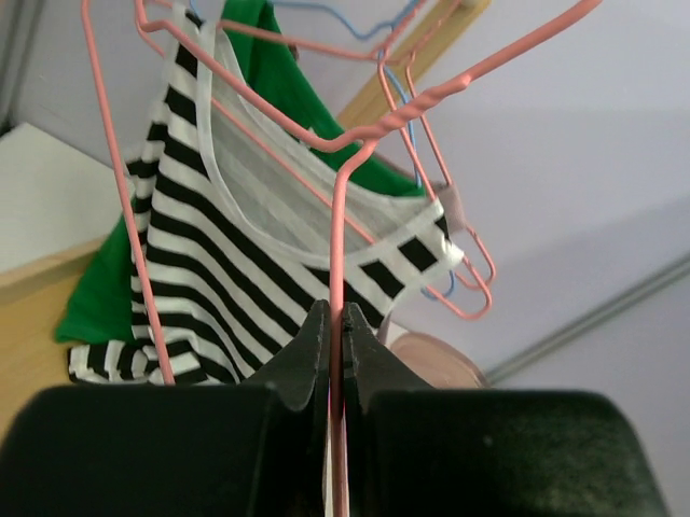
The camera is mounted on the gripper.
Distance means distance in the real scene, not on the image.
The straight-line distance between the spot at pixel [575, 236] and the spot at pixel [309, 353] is 89.0 cm.
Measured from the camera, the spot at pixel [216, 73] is 35.4 cm away.
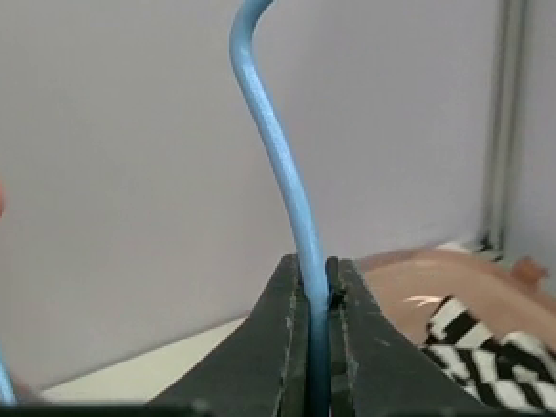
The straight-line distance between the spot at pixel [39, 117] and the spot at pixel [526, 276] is 49.9 cm.
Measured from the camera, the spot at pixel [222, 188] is 82.7 cm away.
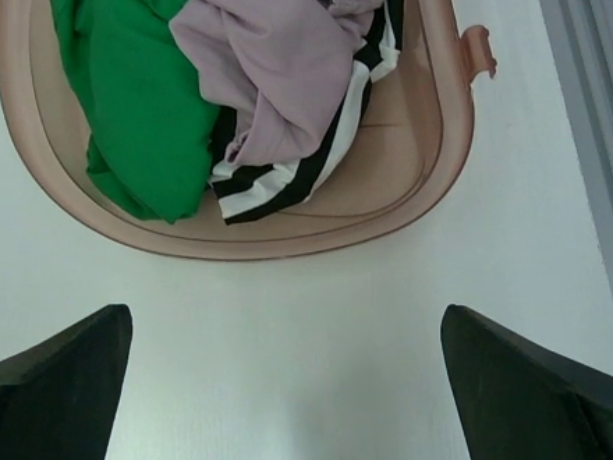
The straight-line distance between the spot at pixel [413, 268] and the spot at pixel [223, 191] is 17.2 cm.
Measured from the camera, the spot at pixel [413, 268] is 46.6 cm away.
